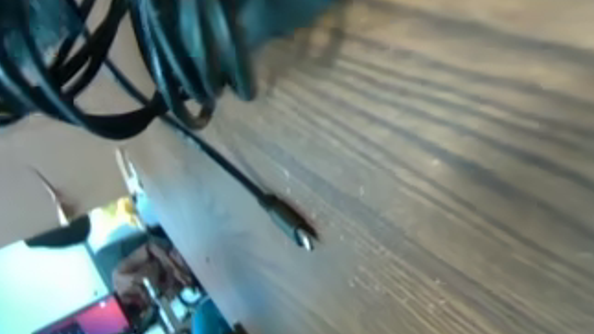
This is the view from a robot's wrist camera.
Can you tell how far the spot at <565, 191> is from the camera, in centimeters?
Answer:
9.3 centimeters.
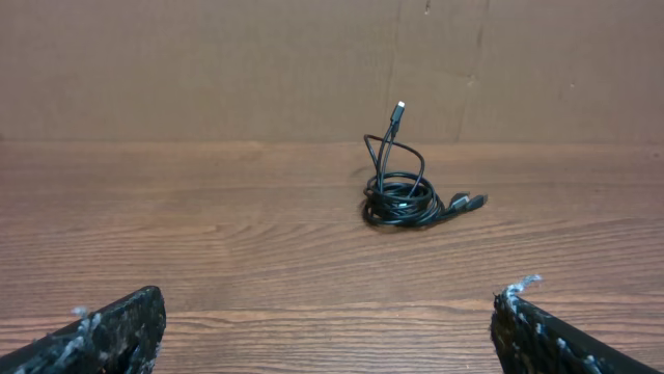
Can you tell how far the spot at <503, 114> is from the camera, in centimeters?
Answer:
62.4 centimeters.
